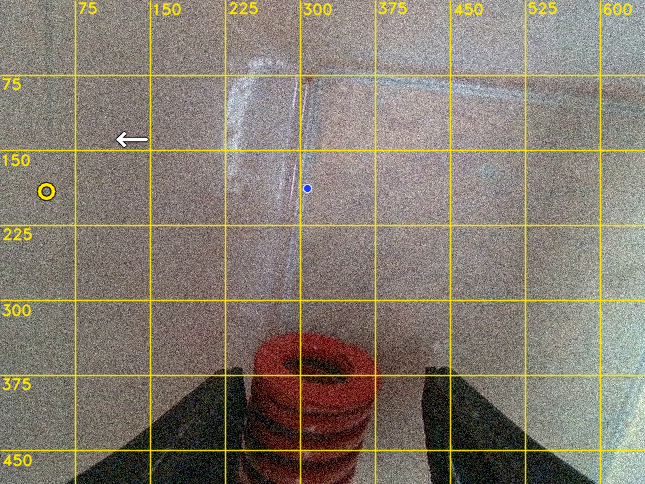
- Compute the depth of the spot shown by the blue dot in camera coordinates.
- 10.3 centimeters.
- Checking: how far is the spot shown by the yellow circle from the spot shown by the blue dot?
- 9.8 centimeters.
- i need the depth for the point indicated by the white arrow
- 12.1 centimeters.
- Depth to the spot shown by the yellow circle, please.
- 13.5 centimeters.
